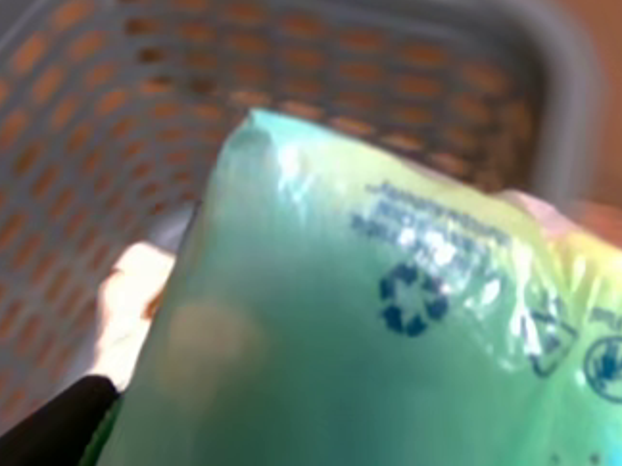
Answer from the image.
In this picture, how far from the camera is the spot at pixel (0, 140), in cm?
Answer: 33 centimetres
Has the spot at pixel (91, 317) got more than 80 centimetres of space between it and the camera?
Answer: no
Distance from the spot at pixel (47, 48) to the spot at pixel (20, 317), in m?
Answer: 0.16 metres
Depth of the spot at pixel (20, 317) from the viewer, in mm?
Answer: 388 millimetres
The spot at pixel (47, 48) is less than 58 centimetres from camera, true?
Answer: yes
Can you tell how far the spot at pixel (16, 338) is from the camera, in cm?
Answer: 39 centimetres
